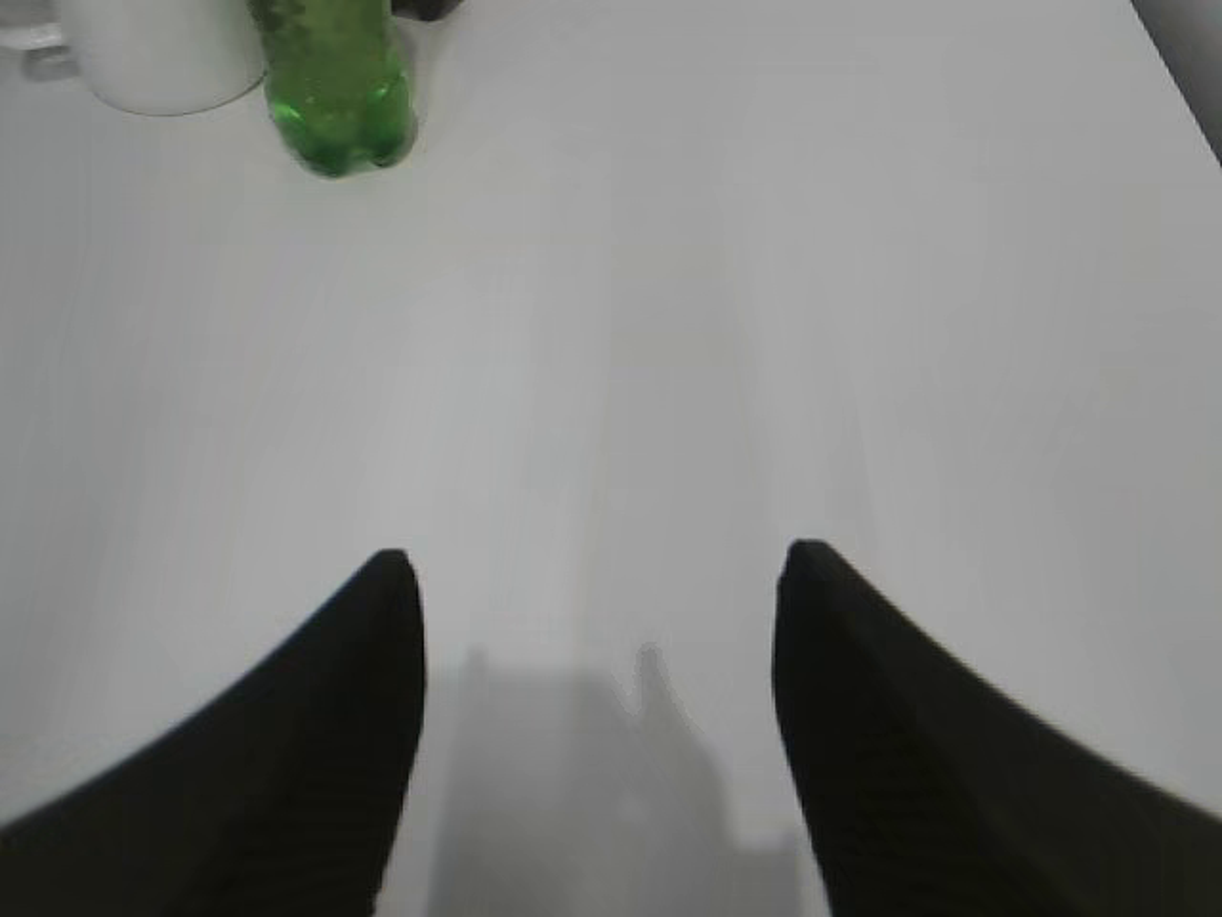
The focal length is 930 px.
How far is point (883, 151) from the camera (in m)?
0.427
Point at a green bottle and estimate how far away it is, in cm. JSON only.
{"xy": [337, 81], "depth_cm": 37.1}
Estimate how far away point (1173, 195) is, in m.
0.417
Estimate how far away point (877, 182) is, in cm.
41.5
